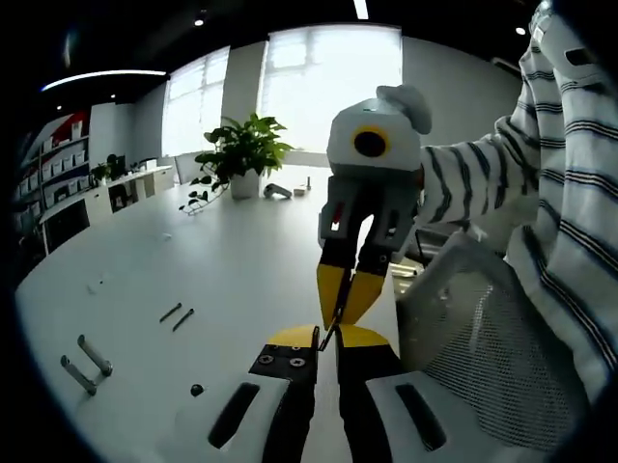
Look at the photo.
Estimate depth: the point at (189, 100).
~239.5 centimeters
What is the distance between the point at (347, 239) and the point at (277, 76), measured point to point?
~286.5 centimeters
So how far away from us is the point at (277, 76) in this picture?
~201.6 centimeters
